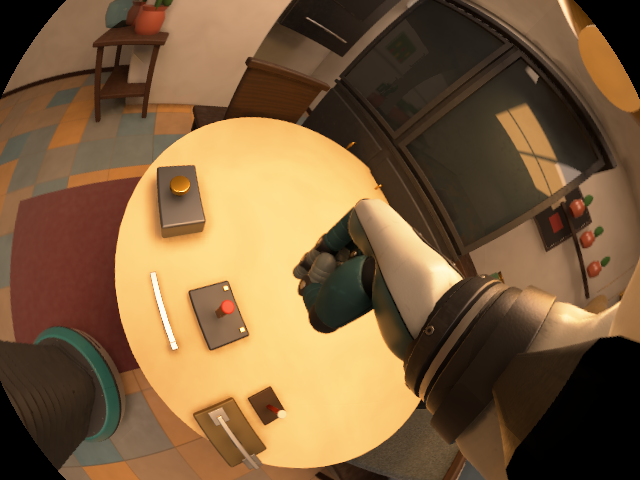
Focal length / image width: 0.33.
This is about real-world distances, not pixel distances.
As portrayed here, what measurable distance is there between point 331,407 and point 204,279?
1.673ft

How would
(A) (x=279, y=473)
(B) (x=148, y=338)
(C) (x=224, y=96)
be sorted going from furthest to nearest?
(C) (x=224, y=96) > (A) (x=279, y=473) > (B) (x=148, y=338)

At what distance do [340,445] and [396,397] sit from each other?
1.033ft

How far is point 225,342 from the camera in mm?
412

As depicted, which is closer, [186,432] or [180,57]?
[186,432]

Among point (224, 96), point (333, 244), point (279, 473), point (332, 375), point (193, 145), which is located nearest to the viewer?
point (333, 244)

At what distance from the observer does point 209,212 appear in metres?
0.548

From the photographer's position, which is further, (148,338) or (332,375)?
(332,375)

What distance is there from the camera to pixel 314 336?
0.574 metres

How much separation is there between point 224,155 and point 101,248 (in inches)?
38.56

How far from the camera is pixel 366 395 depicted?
1.860 ft

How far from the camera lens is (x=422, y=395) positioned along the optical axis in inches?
2.14

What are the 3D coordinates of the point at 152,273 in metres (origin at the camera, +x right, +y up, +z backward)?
(-0.390, -0.078, -0.378)

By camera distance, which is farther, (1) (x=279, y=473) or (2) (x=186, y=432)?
(1) (x=279, y=473)

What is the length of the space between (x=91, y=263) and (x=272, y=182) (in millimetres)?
1158

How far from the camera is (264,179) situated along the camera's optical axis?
2.408 ft

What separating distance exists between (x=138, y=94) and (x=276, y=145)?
1530mm

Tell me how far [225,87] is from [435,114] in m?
1.948

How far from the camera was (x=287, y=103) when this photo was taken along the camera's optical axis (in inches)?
36.64

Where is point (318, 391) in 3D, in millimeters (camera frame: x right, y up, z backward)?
(-4, -430, -492)

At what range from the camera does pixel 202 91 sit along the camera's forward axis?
1.504m

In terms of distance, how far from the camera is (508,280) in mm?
1455

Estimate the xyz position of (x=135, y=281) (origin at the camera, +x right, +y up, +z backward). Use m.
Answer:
(-0.426, -0.096, -0.348)
